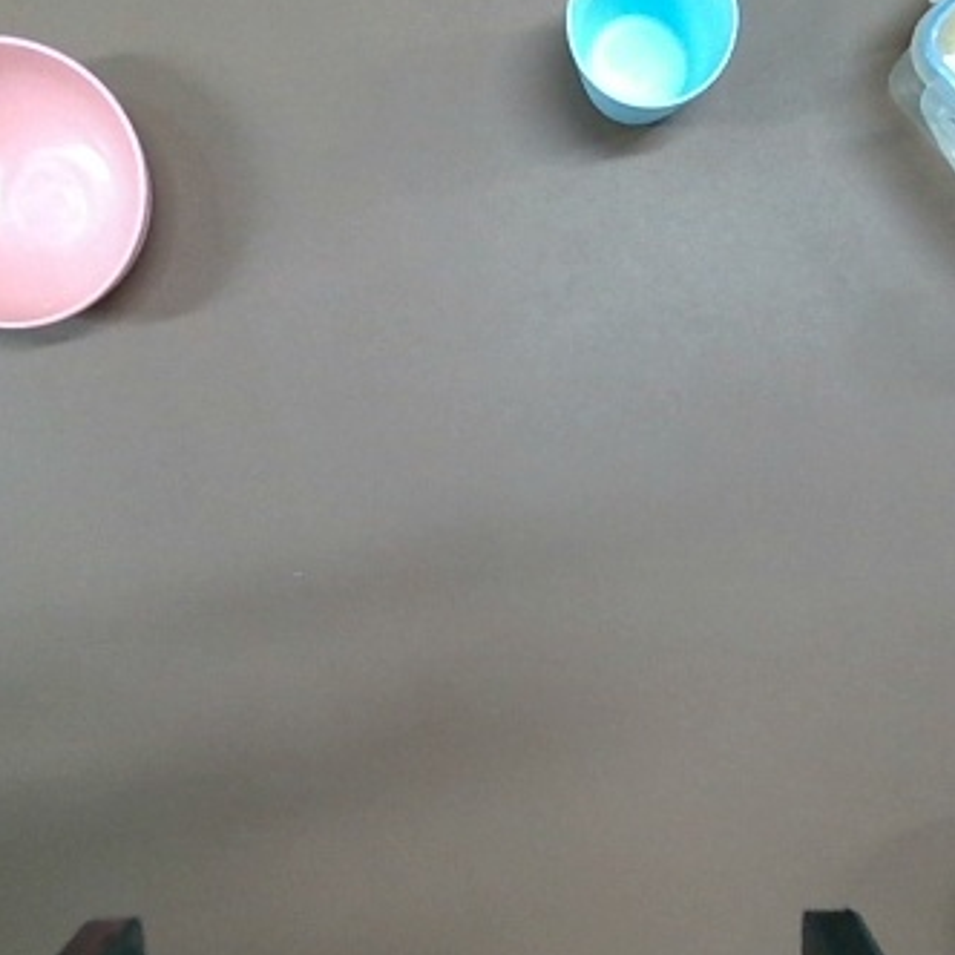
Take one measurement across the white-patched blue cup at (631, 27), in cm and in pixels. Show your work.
Real size ≈ 8.1 cm
Edge pixels: (568, 27), (737, 27)
Size in pixels = 737 - 568 = 169 px
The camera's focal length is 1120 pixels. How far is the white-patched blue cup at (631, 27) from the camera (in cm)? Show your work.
Depth = focal length × real size / size in pixels = 1120 × 8.1 / 169 = 53.7 cm
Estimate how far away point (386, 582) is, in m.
0.605
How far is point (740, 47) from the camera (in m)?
0.571
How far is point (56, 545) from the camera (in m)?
0.600
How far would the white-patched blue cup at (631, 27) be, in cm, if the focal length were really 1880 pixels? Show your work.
Depth = focal length × real size / size in pixels = 1880 × 8.1 / 169 = 90.1 cm
